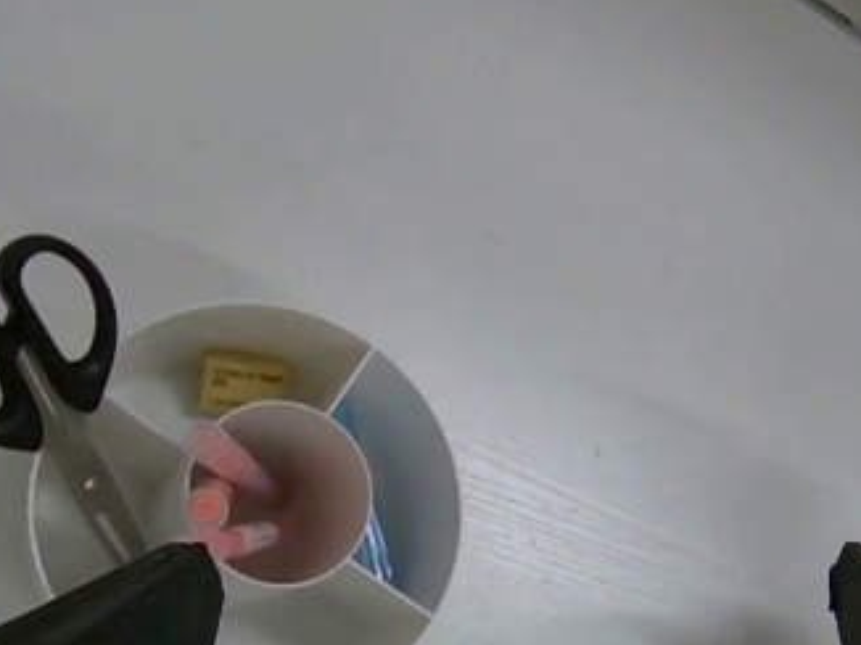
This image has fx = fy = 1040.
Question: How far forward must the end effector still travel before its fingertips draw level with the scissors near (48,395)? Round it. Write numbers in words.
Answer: thirteen centimetres

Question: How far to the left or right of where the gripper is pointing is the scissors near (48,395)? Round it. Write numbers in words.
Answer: fifteen centimetres to the left

